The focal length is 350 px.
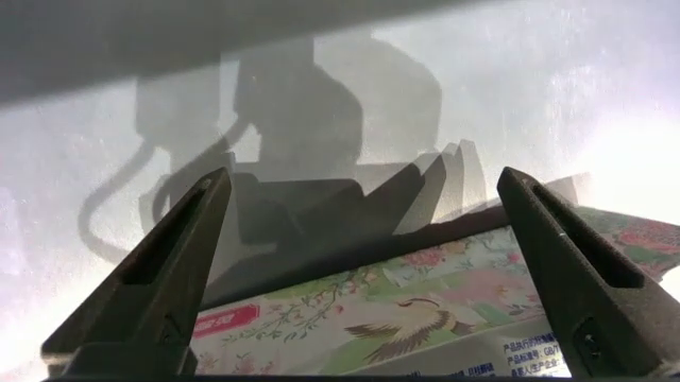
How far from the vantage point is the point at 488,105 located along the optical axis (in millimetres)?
177

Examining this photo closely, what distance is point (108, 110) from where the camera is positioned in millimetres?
156

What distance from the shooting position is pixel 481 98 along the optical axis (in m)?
0.18

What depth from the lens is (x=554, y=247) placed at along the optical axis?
9.5cm

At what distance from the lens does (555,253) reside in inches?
3.73

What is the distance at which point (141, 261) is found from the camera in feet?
0.28

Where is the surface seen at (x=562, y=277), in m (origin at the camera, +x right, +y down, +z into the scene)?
(0.060, 0.022, 0.091)

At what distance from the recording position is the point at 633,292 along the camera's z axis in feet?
0.25

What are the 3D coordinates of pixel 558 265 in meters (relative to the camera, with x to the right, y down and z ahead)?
(0.060, 0.019, 0.094)

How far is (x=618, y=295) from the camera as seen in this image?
7.5 centimetres

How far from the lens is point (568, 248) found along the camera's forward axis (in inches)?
3.49

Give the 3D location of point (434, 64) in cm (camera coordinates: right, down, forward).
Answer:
(4.8, -6.5, 17.2)
